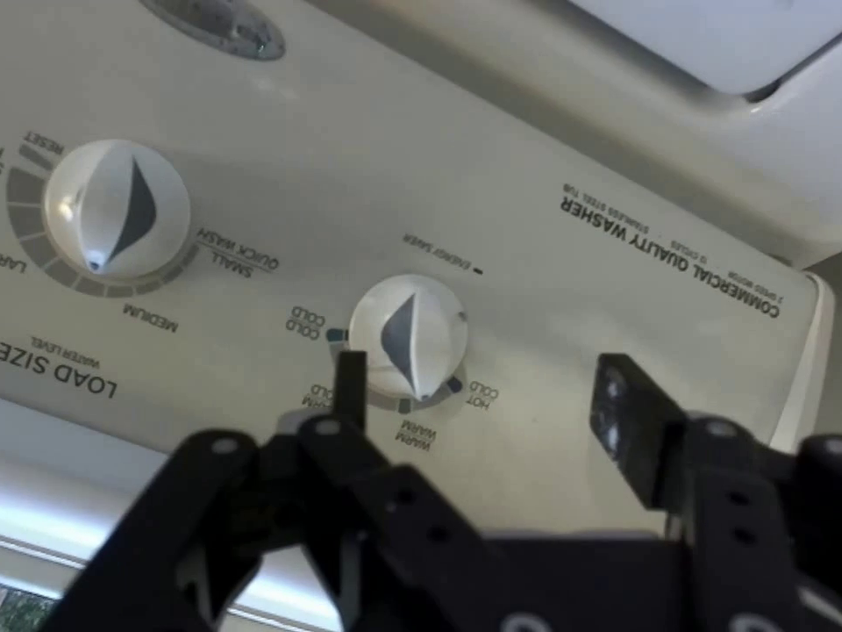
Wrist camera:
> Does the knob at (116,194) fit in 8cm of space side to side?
yes
